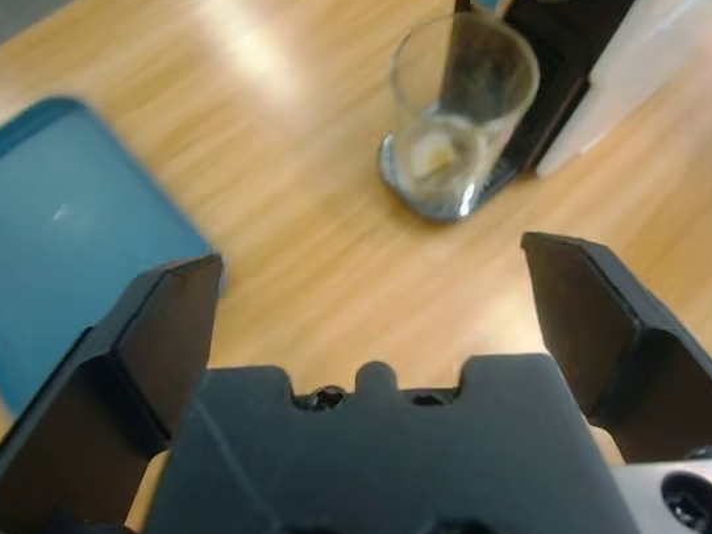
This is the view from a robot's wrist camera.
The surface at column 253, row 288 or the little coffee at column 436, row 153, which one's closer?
little coffee at column 436, row 153

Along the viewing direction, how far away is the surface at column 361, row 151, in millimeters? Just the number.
307

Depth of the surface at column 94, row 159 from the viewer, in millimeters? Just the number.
315

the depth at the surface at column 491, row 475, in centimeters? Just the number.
4.3

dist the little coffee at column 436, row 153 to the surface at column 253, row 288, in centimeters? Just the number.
15.3

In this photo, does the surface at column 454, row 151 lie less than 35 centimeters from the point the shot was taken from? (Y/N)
Y

